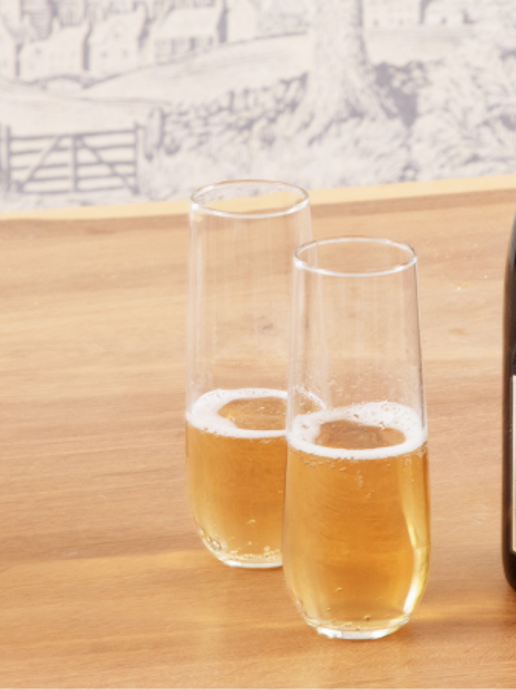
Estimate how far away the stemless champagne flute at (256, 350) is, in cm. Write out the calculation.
Edges: (251, 180), (241, 567)
Real size ≈ 14.5 cm
Size in the image = √((251 - 241)² + (567 - 180)²) = 387 px
Focal length ≈ 2990 px
Depth = focal length · real size / size in the image = 2990 · 14.5 / 387 = 112.0 cm
